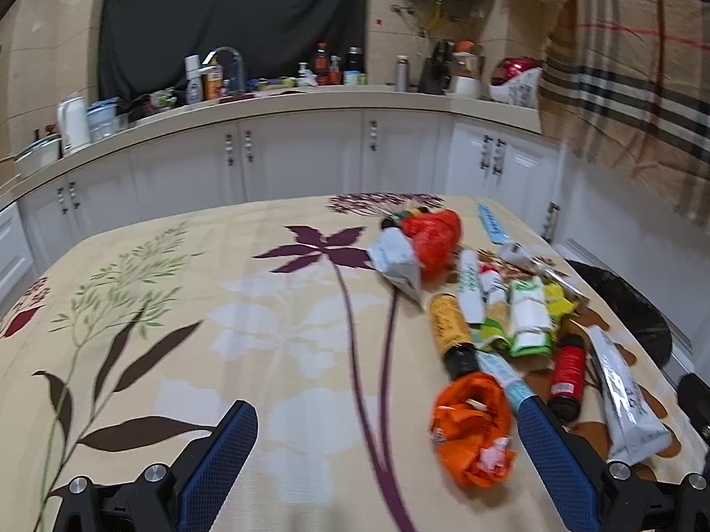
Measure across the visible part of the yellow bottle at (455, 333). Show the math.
Actual size ≈ 2.4 cm
Edge pixels: (435, 341), (469, 328)
Size in the image = sqrt((469 - 435)^2 + (341 - 328)^2) = 36 px
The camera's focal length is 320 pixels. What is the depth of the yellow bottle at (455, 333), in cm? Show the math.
Depth = focal length * actual size / size in the image = 320 * 2.4 / 36 = 21.3 cm
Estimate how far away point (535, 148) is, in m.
0.721
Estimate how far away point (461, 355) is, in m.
0.195
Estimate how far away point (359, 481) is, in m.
0.146
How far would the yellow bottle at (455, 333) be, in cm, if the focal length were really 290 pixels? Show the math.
Depth = focal length * actual size / size in the image = 290 * 2.4 / 36 = 19.3 cm
